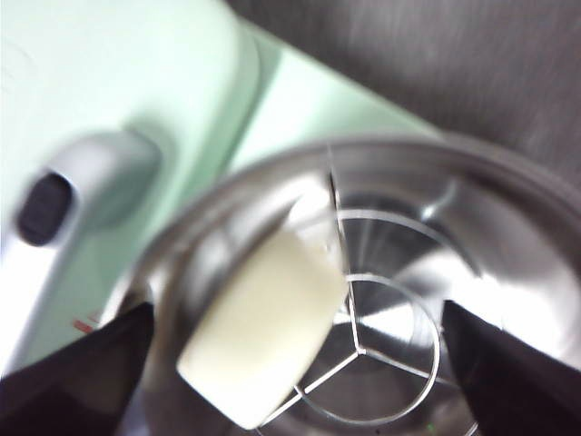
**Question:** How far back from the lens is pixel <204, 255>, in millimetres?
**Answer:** 124 mm

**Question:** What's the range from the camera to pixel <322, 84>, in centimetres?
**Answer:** 17.5 cm

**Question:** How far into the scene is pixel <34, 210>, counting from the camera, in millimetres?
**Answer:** 123 mm

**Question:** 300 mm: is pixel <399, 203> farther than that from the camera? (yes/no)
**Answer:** no

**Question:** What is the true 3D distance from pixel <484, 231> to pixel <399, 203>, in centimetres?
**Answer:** 2.7 cm

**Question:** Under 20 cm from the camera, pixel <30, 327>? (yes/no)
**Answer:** yes

